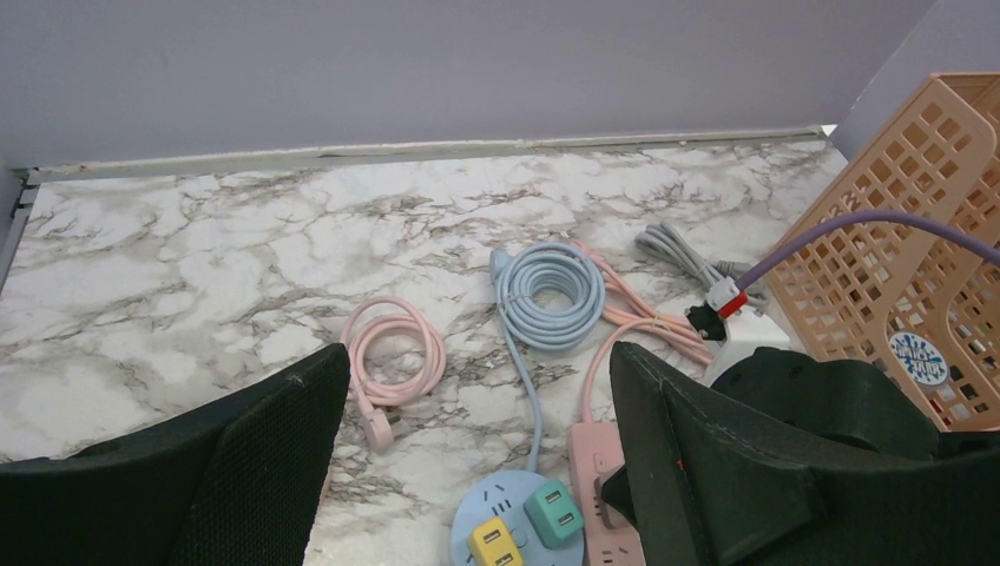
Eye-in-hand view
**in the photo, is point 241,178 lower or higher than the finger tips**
Point 241,178 is higher in the photo.

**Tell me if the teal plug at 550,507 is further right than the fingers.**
yes

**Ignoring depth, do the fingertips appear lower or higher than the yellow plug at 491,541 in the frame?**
In the frame, the fingertips appear higher than the yellow plug at 491,541.

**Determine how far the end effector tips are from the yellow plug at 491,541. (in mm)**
Roughly 270 mm.

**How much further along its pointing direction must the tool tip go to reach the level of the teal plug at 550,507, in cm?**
3.7 cm in the pointing direction.

